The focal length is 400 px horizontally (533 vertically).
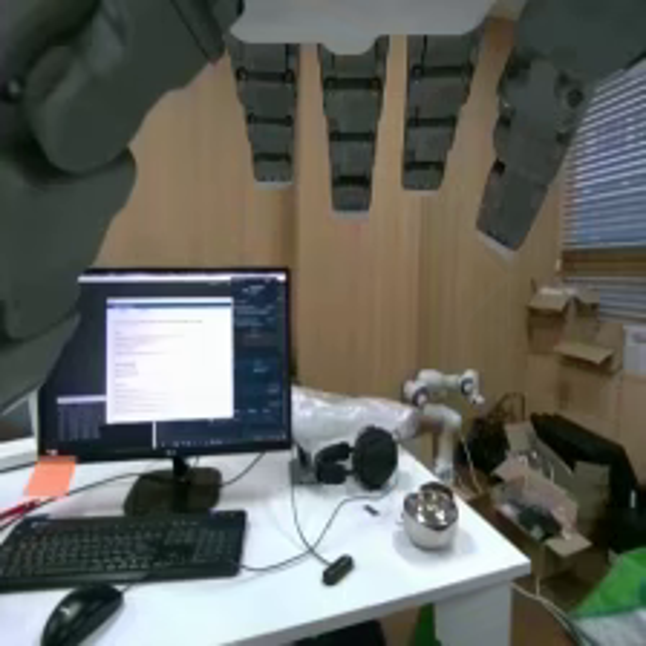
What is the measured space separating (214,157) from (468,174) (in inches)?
71.45

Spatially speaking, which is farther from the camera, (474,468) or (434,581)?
(474,468)

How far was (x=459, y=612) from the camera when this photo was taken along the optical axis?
71.6cm

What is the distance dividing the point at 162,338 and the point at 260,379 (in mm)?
231

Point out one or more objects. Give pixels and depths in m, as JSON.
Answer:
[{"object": "monitor", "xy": [171, 361], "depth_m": 0.894}]

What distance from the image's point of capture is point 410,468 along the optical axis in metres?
1.054

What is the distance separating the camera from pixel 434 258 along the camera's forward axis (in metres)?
2.893

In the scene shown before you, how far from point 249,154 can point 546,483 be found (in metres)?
2.290

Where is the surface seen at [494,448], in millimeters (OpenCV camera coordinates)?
(1194, 683, 2807)

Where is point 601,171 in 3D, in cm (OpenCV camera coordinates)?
(190.5, -78.6, 272.2)

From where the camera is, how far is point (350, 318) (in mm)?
2468

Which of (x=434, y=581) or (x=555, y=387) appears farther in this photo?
(x=555, y=387)

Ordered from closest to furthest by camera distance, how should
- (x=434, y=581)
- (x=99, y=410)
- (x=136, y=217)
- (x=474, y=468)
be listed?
(x=434, y=581), (x=99, y=410), (x=136, y=217), (x=474, y=468)

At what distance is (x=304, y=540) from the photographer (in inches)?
30.25

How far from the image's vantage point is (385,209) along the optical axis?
247.0cm

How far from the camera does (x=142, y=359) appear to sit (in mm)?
883

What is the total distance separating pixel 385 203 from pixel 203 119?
3.968 feet

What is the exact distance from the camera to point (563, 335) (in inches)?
112.12
